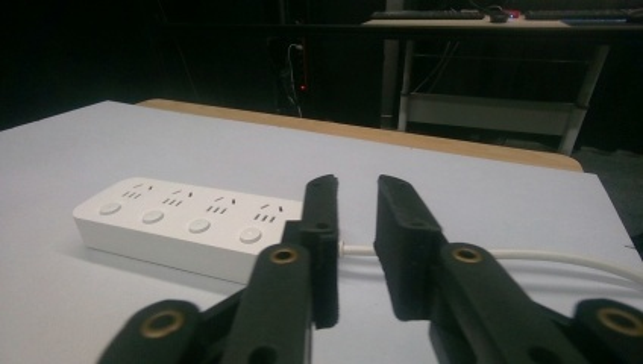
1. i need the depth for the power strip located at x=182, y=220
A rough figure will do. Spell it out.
two hundred fifty millimetres
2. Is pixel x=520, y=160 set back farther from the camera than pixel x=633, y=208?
nope
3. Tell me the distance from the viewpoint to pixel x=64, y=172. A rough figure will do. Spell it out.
three hundred ninety-one millimetres
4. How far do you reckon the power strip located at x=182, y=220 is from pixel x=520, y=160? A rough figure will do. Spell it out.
four hundred seven millimetres
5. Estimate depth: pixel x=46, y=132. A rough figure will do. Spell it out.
five hundred eleven millimetres
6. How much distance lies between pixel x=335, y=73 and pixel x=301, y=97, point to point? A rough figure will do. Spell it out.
two hundred sixty-nine millimetres
